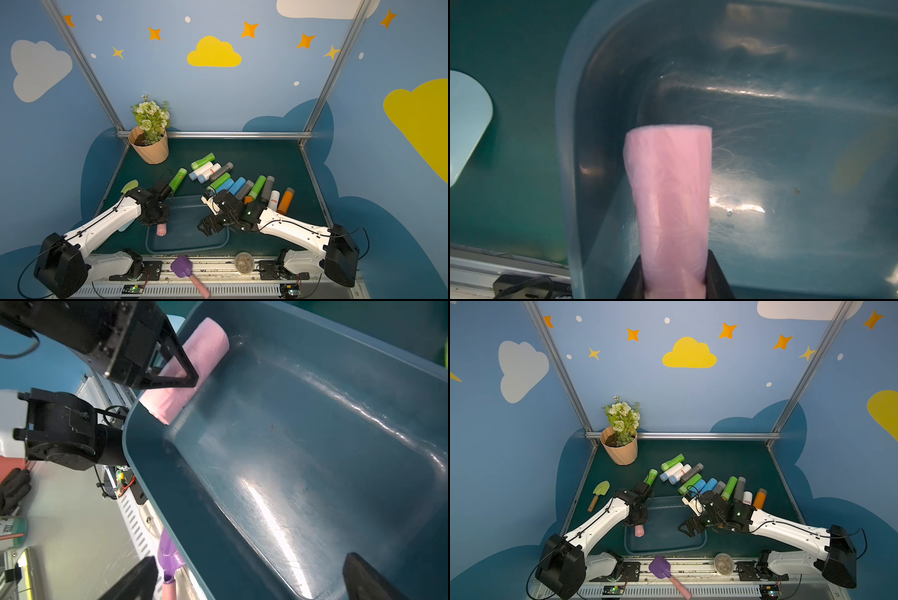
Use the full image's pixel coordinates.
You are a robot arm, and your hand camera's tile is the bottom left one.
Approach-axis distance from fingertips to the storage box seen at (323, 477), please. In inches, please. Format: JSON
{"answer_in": 5.0}

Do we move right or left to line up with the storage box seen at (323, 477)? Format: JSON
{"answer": "right"}

